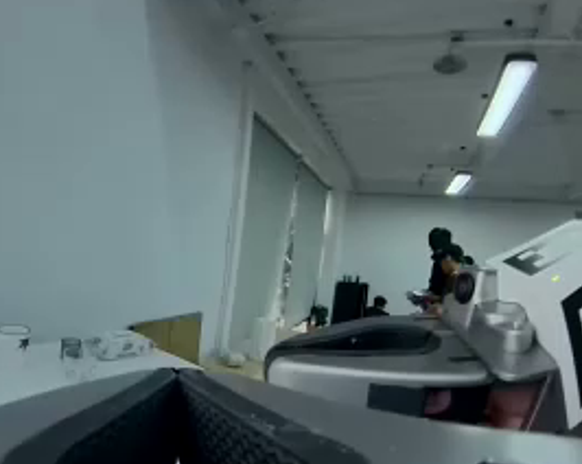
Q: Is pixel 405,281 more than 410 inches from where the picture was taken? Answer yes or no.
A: No
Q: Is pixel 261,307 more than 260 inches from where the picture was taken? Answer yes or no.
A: No
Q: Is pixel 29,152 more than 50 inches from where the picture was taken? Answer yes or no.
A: No
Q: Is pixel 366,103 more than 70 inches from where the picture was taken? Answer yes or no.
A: Yes
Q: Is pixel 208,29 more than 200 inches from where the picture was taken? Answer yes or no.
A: No
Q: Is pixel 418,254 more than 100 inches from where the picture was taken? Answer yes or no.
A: Yes
